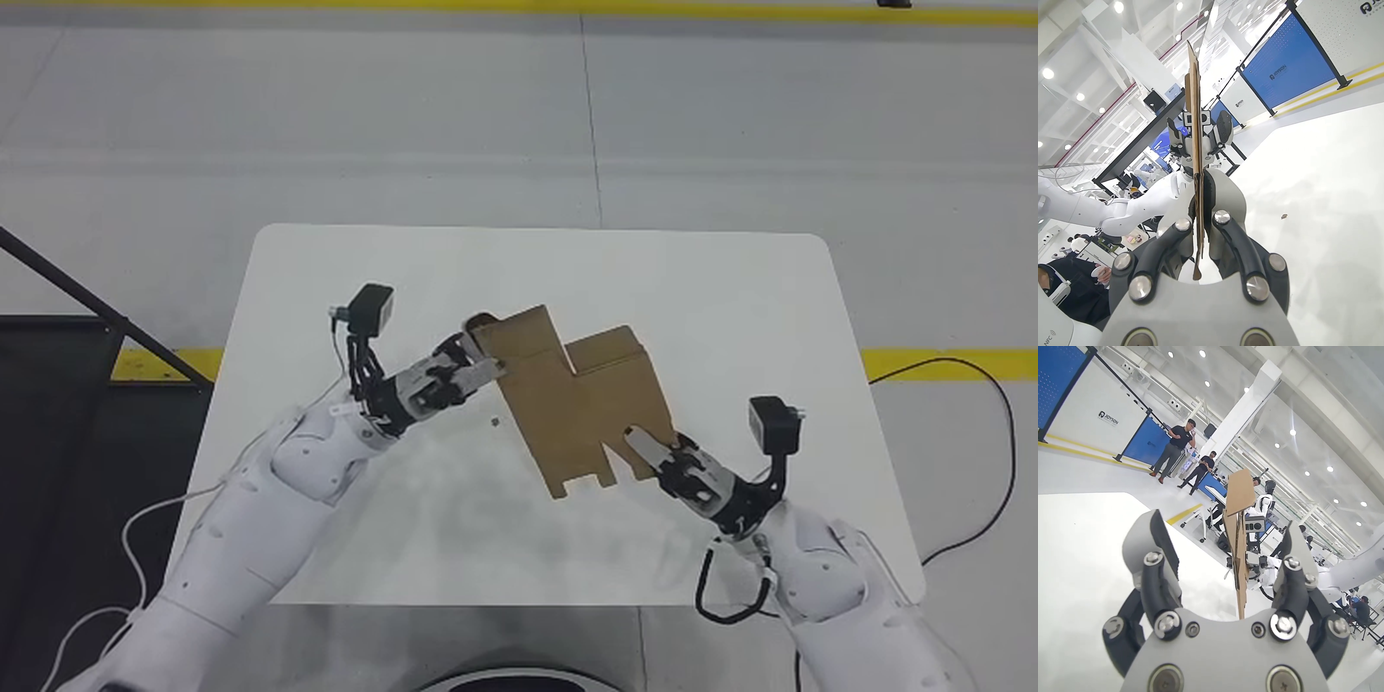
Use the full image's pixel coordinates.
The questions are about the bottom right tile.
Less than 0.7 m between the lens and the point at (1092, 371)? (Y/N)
N
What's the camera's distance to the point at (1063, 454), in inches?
74.6 in
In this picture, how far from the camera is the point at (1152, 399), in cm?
470.3 cm
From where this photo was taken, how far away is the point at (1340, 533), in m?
4.965 m
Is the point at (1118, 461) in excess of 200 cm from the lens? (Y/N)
Y
